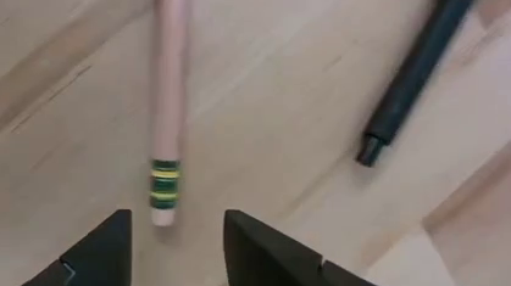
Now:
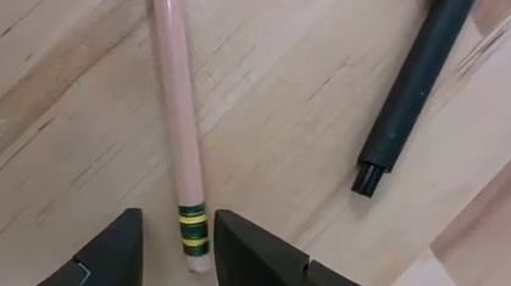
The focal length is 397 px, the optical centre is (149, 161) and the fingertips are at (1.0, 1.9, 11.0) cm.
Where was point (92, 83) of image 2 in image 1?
[126, 39]
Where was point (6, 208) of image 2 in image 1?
[42, 144]
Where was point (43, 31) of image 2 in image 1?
out of view
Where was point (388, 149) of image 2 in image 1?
[391, 123]
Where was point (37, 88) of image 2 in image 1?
[79, 36]
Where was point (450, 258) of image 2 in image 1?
[440, 235]
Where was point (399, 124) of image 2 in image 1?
[403, 102]
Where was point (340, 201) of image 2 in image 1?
[343, 170]
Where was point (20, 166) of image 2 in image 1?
[58, 105]
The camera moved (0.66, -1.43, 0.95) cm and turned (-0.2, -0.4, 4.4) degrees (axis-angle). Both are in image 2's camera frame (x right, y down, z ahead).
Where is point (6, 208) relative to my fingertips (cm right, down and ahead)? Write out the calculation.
Match in image 1: (42, 144)
Lens distortion: small
With the camera's turn undone = (42, 144) rotated by (0.2, 0.4, -4.4) degrees = (44, 151)
Shift in y = 151 - 208 = -57 px
Pixels from centre = 151 - 161 = -10 px
Depth = (focal length × move down - pixels from centre × move ahead) / shift = (397 × (-1.43) - (-10) × 0.95) / (-57) = (-567.71 - (-9.5)) / (-57) = -558.21 / (-57) = 9.8 cm
Right of the camera = (x - centre x) × depth / focal length = (6 - 149) × 9.8 / 397 = -3.5 cm
Down from the camera = (y - centre y) × depth / focal length = (208 - 161) × 9.8 / 397 = 1.2 cm
Offset = (right, down, depth) - fingertips = (-3.5, 1.2, 9.8) - (1.0, 1.9, 11.0) = (-4.5, -0.7, -1.2) cm
Between the fingers? maybe
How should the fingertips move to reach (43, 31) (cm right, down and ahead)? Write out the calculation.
Match in image 1: out of view, so can't triangulate
Depth by eye ≈ 9.0 cm
Right of the camera = (x - centre x) × depth / focal length = (43 - 149) × 9.0 / 397 = -2.4 cm
Down from the camera = (y - centre y) × depth / focal length = (31 - 161) × 9.0 / 397 = -2.9 cm
Offset = (right, down, depth) - fingertips = (-2.4, -2.9, 9.0) - (1.0, 1.9, 11.0) = (-3.4, -4.8, -2.0) cm
Between the fingers? no
